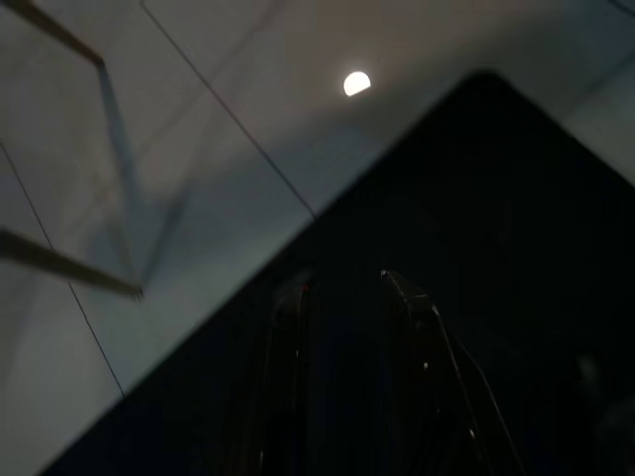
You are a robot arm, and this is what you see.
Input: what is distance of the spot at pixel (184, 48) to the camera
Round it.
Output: About 84 cm.
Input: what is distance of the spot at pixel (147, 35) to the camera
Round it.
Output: About 88 cm.
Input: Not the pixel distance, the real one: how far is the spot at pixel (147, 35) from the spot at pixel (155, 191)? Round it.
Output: About 38 cm.
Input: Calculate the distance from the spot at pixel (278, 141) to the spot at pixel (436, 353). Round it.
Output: About 70 cm.
